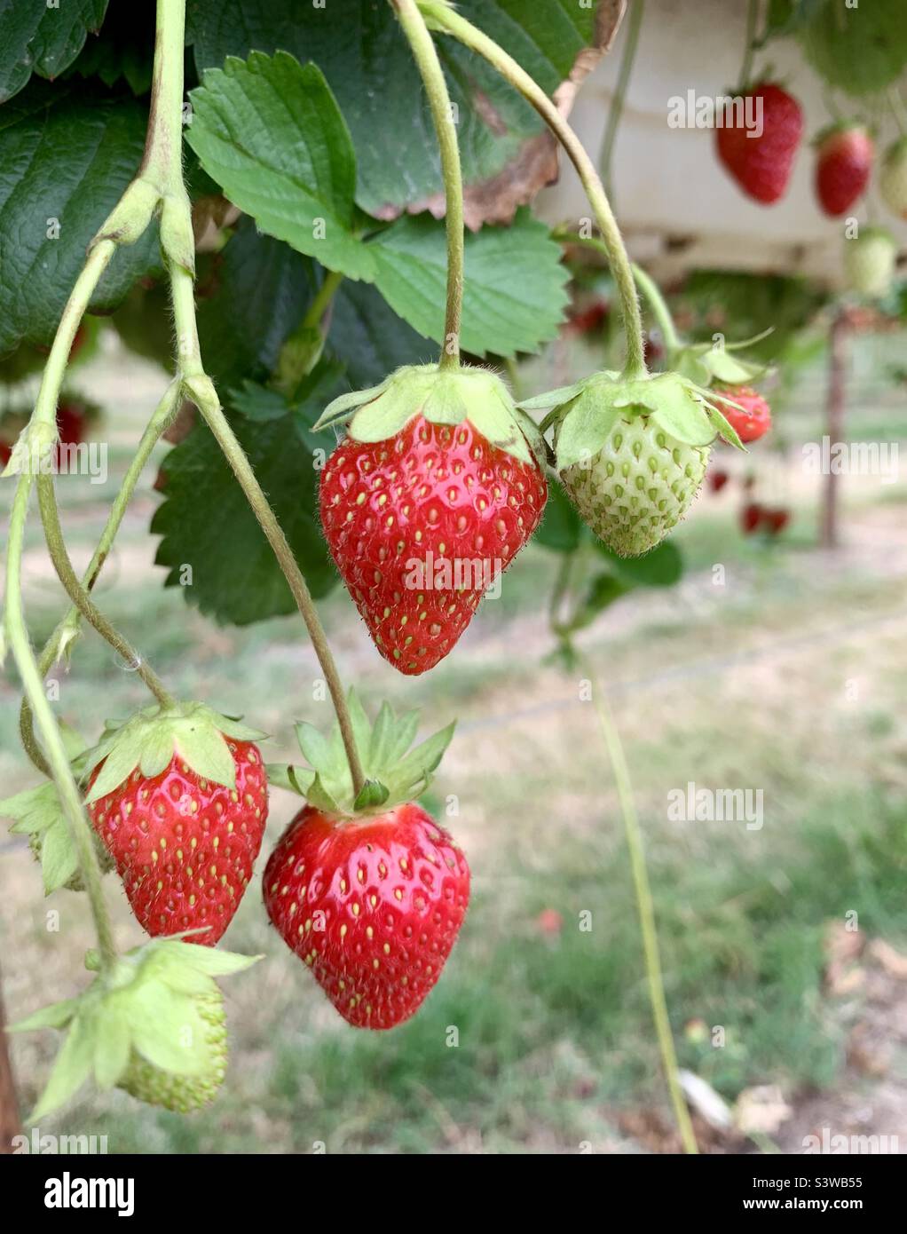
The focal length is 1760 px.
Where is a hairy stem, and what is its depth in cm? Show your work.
Location: (256, 500)
Opposite edges: (170, 263), (363, 781)
Apparent size = sqrt((363 - 170)**2 + (781 - 263)**2) = 553 px
Real size ~ 7.7 cm
Distance from the camera = focal length * real size / apparent size = 1760 * 7.7 / 553 = 24.5 cm
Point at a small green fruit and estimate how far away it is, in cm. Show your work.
Location: (635, 485)
Opposite edges: (587, 525), (707, 446)
Apparent size = sqrt((707 - 587)**2 + (525 - 446)**2) = 144 px
Real size ~ 2.3 cm
Distance from the camera = focal length * real size / apparent size = 1760 * 2.3 / 144 = 28.1 cm
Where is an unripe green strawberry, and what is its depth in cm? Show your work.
Location: (143, 1027)
Opposite edges: (30, 1116), (259, 958)
Apparent size = sqrt((259 - 30)**2 + (1116 - 958)**2) = 278 px
Real size ~ 3.9 cm
Distance from the camera = focal length * real size / apparent size = 1760 * 3.9 / 278 = 24.7 cm
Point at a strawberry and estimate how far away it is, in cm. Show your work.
Location: (368, 872)
Opposite edges: (350, 692), (375, 1027)
Apparent size = sqrt((375 - 350)**2 + (1027 - 692)**2) = 336 px
Real size ~ 6.1 cm
Distance from the camera = focal length * real size / apparent size = 1760 * 6.1 / 336 = 32.0 cm
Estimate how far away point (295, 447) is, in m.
0.420
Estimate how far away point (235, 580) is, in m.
0.435
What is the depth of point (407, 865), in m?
0.319
